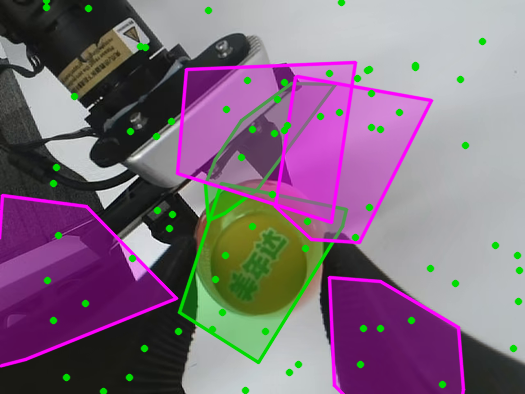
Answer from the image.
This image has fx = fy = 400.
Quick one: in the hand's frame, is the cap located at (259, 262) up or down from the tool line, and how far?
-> Up: 4 millimeters.
